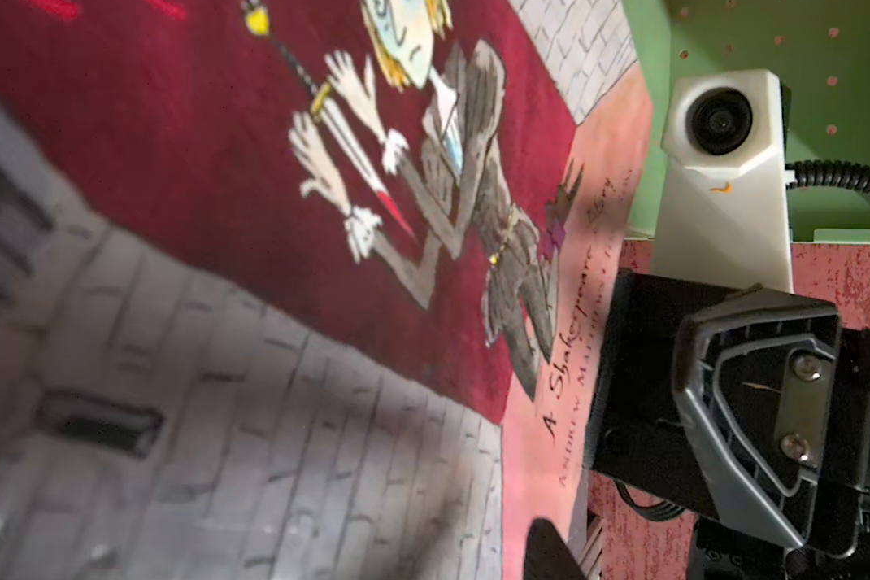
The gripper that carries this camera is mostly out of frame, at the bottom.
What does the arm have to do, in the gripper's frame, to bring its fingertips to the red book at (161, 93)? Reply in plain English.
The red book at (161, 93) is 26 millimeters to the left, 75 millimeters up and 7 millimeters back.
